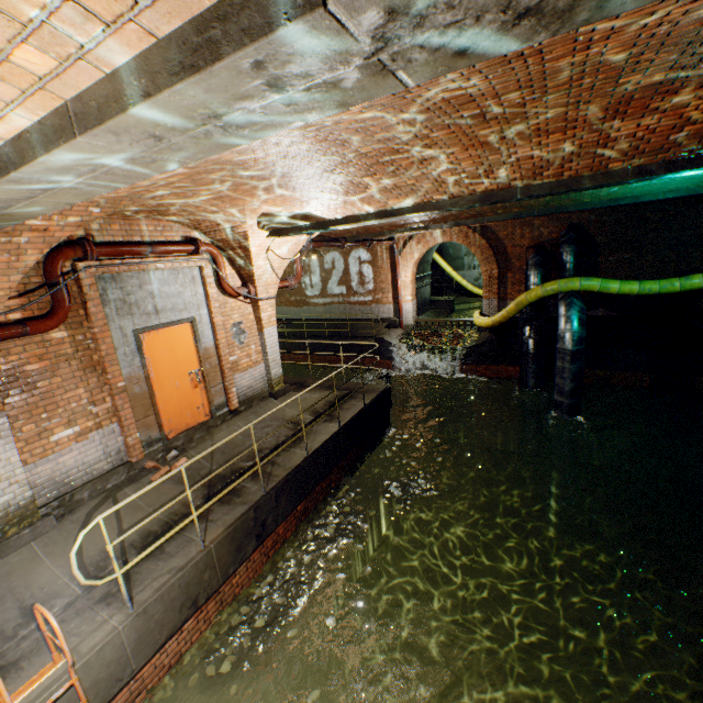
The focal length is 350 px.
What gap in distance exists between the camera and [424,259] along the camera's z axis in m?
19.7

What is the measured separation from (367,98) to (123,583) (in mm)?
5208

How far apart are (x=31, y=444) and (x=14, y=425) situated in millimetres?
349

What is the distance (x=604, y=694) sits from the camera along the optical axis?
702 cm

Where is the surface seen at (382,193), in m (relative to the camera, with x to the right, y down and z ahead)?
(0.47, -2.36, 5.27)

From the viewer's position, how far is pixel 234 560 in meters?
5.34

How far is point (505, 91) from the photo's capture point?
258 centimetres

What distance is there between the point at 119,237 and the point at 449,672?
1090cm

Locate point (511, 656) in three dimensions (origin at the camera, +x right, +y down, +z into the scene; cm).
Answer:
(356, 680, 784)

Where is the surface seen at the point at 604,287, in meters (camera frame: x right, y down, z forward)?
(7.29, -1.85, 10.12)

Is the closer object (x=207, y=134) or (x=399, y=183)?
(x=207, y=134)

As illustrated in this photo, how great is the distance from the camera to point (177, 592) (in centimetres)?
452

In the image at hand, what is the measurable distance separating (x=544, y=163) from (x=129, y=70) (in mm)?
4550

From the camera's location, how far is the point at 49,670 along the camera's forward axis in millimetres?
3547

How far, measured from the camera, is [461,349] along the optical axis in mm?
13680

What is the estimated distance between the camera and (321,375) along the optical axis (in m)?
17.5

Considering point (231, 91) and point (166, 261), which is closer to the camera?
point (231, 91)

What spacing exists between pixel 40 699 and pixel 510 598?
983 cm

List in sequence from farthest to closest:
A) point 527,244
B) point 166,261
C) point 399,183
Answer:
point 527,244 > point 166,261 > point 399,183

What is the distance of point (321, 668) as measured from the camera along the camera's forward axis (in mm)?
7355

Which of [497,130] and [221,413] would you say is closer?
[497,130]

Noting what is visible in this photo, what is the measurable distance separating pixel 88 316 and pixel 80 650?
4.31 metres

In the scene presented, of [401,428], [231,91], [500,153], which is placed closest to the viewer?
[231,91]
